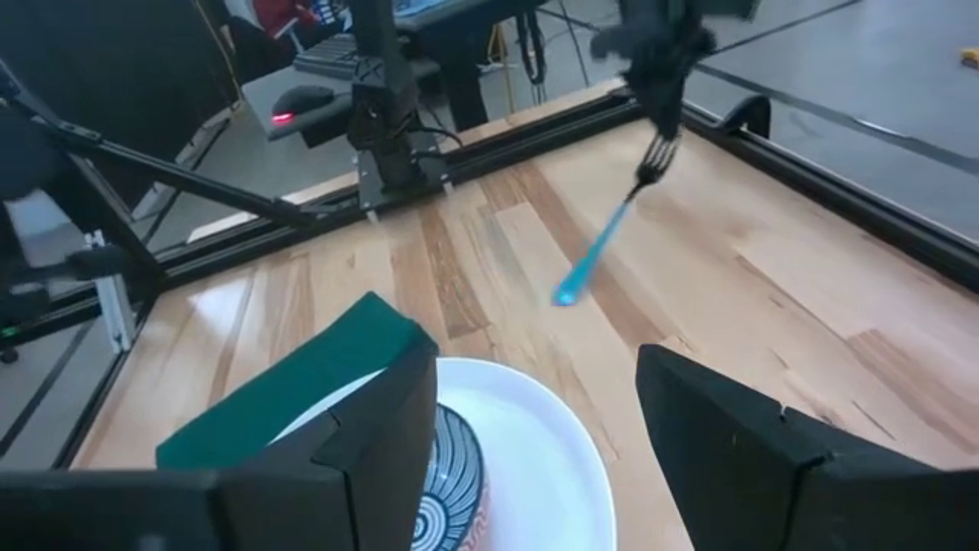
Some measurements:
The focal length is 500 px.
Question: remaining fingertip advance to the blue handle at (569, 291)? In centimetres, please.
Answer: 32.5 centimetres more.

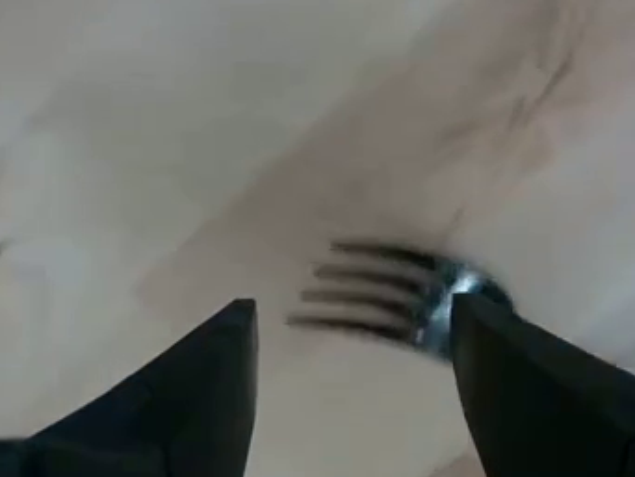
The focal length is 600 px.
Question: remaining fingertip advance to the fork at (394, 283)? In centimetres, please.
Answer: 4.1 centimetres more.

